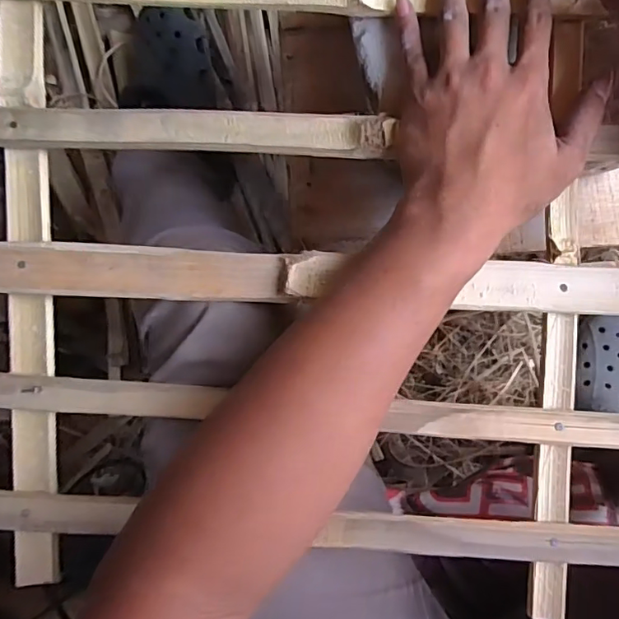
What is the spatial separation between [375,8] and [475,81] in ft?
0.29

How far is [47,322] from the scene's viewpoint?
0.38m

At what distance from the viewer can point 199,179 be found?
59.1cm

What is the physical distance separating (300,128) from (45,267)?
18.6cm

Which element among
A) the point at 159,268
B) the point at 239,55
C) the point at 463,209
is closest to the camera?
the point at 463,209

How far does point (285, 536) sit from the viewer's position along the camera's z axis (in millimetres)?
272

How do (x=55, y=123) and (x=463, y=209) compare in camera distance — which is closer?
(x=463, y=209)

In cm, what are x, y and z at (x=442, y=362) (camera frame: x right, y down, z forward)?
(19.2, 7.2, 71.7)

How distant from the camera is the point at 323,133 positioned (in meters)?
0.33

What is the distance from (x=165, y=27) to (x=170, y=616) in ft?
2.30

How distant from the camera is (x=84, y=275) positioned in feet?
1.21

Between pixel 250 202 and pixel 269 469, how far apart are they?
0.57 m

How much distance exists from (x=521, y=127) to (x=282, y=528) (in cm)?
24.4

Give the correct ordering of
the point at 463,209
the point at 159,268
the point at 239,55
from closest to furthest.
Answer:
the point at 463,209 < the point at 159,268 < the point at 239,55

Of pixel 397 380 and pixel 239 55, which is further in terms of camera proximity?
pixel 239 55

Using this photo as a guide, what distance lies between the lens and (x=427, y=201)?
282 mm

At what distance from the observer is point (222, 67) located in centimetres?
77.0

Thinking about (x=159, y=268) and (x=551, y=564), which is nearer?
(x=551, y=564)

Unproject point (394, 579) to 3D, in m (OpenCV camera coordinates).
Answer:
(0.065, 0.189, 0.375)

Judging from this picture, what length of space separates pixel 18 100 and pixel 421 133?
26.1 centimetres

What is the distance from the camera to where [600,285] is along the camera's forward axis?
0.29 m

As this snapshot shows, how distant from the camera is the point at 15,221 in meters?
0.39

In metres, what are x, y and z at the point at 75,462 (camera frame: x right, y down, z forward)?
(-0.308, 0.208, 0.822)
